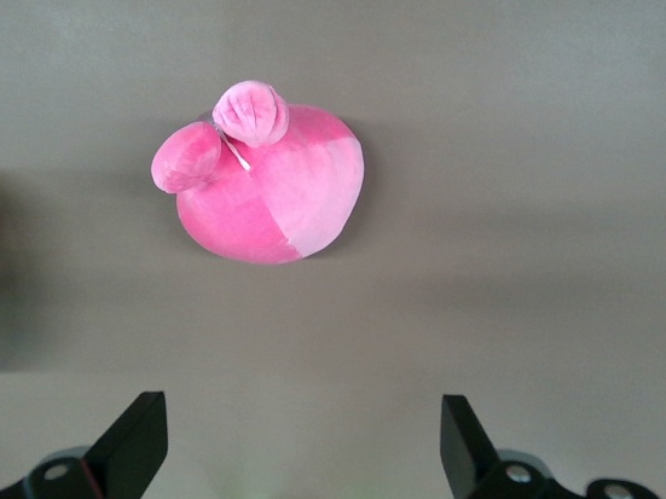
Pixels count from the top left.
farther one between point [380, 15] and point [433, 355] = Point [433, 355].
farther one between point [253, 134] and point [442, 179] = Point [442, 179].
measured depth of point [40, 134] = 51.2 cm.
depth reading for point [18, 93] = 49.9 cm.
